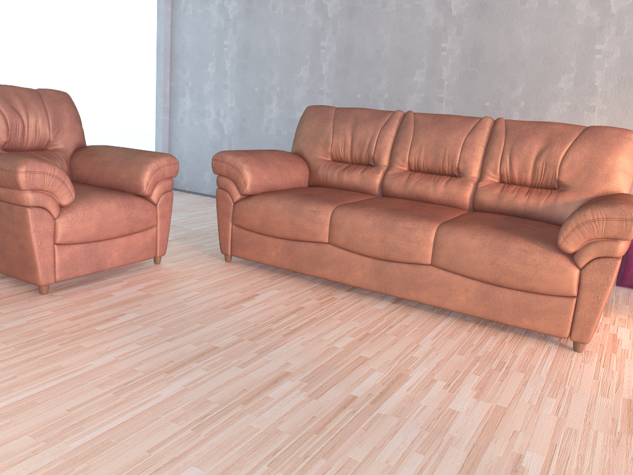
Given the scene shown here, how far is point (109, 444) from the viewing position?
1.47 m

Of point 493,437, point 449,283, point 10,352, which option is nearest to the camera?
point 493,437

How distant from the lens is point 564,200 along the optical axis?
2.84 metres

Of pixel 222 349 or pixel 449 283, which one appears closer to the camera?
pixel 222 349

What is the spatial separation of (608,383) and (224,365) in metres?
1.44

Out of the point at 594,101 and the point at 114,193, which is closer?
the point at 114,193

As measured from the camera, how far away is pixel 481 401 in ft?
6.10

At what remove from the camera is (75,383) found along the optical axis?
5.80ft

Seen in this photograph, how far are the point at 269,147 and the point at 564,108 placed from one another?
249cm

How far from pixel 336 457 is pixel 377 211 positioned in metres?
1.48

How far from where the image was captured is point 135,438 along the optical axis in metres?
1.51

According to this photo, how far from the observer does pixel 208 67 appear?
208 inches

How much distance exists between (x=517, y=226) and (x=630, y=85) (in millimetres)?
1694

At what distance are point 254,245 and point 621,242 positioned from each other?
182 cm

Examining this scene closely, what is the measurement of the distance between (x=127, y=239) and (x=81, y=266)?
297 millimetres

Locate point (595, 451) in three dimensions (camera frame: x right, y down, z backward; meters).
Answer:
(0.83, 0.63, -1.63)

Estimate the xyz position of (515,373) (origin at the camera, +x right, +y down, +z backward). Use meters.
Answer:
(0.76, 0.52, -2.10)

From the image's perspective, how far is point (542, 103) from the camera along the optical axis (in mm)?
3837

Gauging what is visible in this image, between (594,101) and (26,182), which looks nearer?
(26,182)

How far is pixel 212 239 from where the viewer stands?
378 cm

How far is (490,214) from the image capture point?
2.90 m

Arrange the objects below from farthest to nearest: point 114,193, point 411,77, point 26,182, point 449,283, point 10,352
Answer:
point 411,77 > point 114,193 > point 449,283 > point 26,182 > point 10,352

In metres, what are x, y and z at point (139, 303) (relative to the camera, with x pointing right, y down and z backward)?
(-0.81, 0.30, -2.50)
